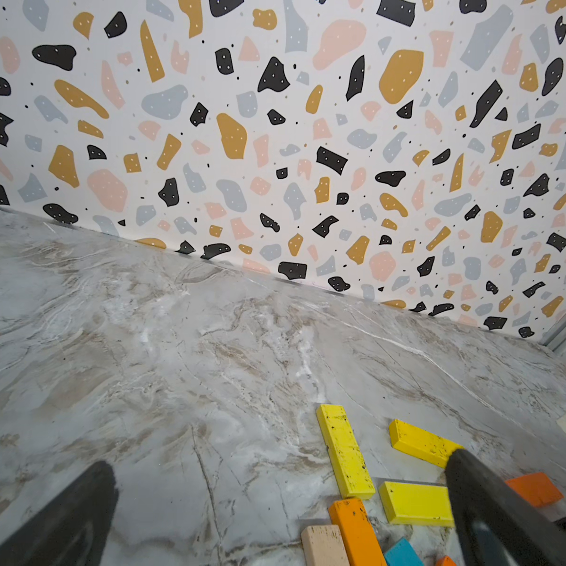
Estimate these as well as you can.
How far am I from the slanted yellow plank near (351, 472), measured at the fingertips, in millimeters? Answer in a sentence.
The separation between the fingertips and the slanted yellow plank near (351, 472) measures 243 mm.

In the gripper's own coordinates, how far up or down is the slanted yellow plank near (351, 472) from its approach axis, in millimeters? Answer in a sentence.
In the tool frame, the vertical correction needed to align with the slanted yellow plank near (351, 472) is 187 mm down.

